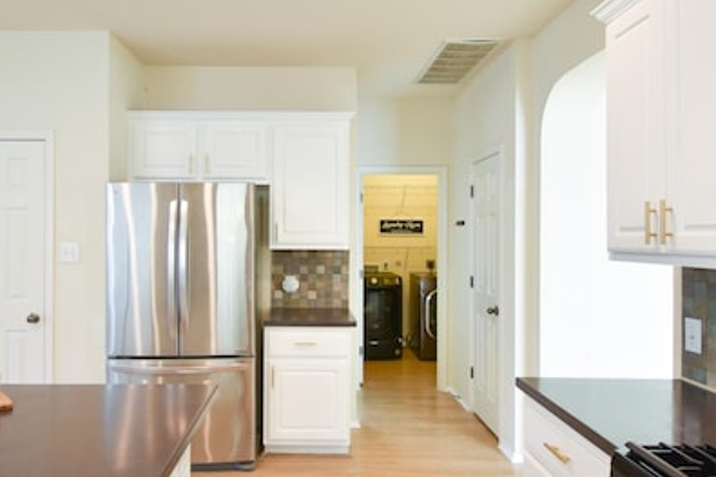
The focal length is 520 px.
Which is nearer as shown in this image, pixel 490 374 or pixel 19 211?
pixel 19 211

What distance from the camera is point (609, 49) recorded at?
6.29ft

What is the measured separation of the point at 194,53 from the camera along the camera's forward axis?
11.2ft

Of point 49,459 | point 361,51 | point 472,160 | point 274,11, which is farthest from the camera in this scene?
point 472,160

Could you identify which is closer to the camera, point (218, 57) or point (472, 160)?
point (218, 57)

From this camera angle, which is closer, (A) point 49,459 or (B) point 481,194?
(A) point 49,459

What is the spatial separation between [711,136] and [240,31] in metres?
2.50

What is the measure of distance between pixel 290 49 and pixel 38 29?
1541mm

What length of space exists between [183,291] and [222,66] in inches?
67.9

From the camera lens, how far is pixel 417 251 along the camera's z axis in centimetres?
683

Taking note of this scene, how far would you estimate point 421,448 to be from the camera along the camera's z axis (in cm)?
350

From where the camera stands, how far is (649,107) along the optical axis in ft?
5.60

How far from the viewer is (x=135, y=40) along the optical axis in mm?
3148

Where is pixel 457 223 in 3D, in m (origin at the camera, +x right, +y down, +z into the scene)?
(0.83, -0.12, 4.57)

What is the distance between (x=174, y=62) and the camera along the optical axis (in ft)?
11.7

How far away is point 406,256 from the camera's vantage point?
682cm

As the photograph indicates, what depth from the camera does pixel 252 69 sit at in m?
3.73

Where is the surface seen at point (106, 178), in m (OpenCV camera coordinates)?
(-1.55, -0.37, 3.01)

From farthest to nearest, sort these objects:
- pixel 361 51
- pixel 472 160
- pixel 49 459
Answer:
pixel 472 160
pixel 361 51
pixel 49 459

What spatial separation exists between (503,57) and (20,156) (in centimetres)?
315

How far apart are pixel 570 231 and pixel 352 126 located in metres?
1.65

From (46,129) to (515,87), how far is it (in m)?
2.91

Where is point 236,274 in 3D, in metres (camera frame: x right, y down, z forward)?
(-0.74, 0.22, 3.02)
